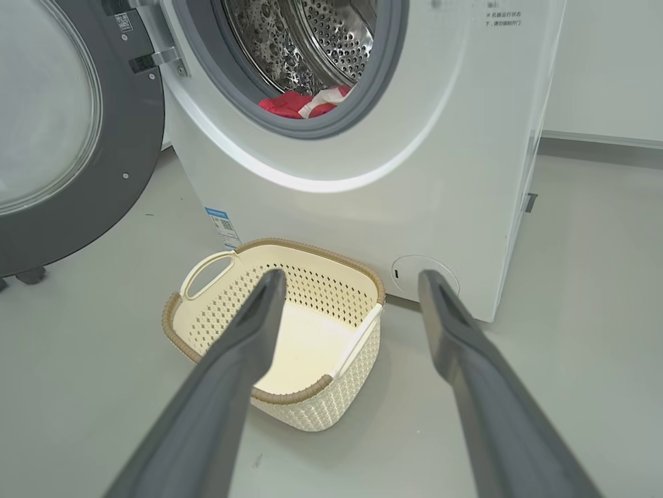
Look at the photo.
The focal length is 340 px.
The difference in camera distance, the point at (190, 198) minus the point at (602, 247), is 45.8 cm.
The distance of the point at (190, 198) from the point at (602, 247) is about 108.6 cm.
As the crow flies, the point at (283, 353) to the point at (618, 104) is 89.3 cm.
